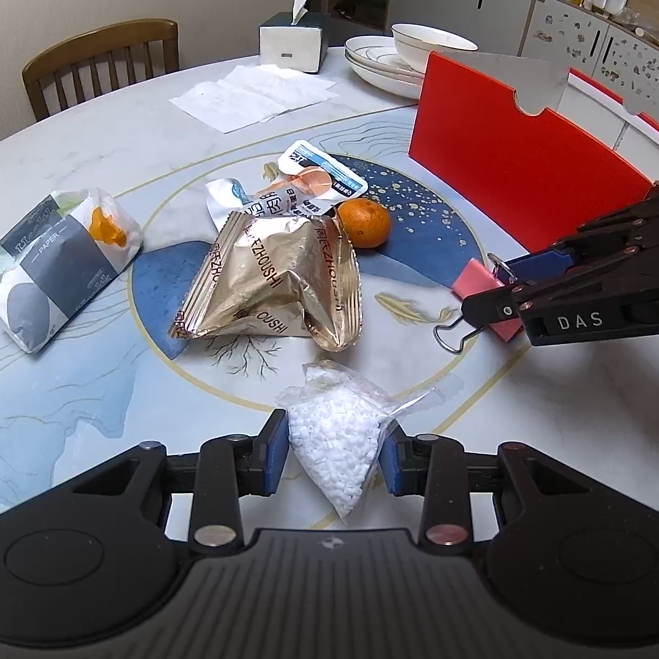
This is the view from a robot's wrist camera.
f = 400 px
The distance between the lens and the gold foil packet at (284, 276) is 189 mm.
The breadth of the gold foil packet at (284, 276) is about 64 mm.
